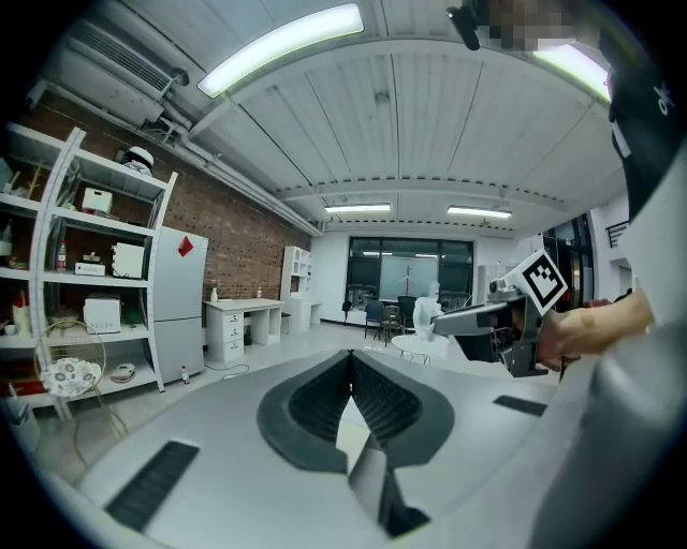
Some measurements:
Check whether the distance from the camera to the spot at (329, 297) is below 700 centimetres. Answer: Yep
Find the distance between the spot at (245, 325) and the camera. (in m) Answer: Maybe 2.517 metres.
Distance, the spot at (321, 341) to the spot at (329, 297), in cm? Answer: Roughly 154.9 centimetres in a straight line.
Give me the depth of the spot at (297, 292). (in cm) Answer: Roughly 412.5 centimetres.
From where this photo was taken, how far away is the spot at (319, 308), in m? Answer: About 4.265 metres from the camera.
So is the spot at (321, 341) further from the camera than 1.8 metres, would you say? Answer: Yep
